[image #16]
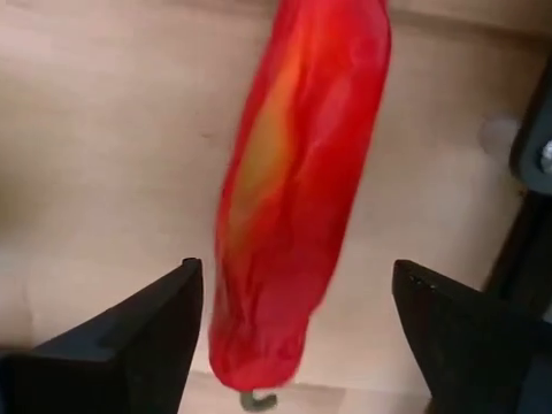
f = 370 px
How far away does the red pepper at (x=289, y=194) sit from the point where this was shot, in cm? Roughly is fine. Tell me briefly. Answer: Its depth is about 9 cm.
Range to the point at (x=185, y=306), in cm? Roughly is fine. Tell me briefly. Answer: 9 cm, roughly.
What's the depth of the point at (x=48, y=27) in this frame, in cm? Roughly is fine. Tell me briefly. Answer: Somewhere near 10 cm.
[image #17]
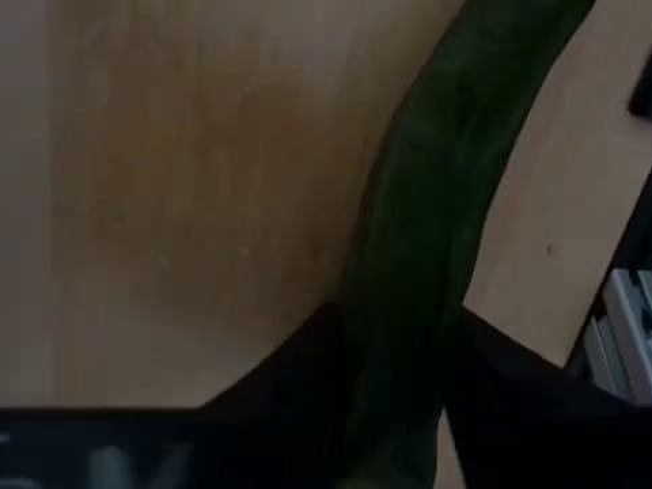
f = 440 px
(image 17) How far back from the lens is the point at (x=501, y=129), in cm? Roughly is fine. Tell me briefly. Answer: Estimated at 9 cm.
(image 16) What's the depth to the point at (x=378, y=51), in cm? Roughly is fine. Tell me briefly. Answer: Depth: 8 cm.
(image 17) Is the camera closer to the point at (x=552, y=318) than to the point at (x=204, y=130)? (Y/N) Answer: N
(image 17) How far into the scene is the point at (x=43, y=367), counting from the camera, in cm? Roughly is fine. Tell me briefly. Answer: It's about 9 cm away.
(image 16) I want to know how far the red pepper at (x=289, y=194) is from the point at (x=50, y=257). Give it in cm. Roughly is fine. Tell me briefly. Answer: Looks like 10 cm.
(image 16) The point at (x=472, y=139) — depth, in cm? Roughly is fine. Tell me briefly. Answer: It's about 12 cm away.
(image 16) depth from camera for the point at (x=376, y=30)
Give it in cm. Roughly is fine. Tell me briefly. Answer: The camera is 8 cm from the point at (x=376, y=30).
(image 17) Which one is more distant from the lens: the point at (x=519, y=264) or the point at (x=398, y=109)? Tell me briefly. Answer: The point at (x=519, y=264) is further.
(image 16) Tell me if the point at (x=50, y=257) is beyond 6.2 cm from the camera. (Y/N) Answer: Y
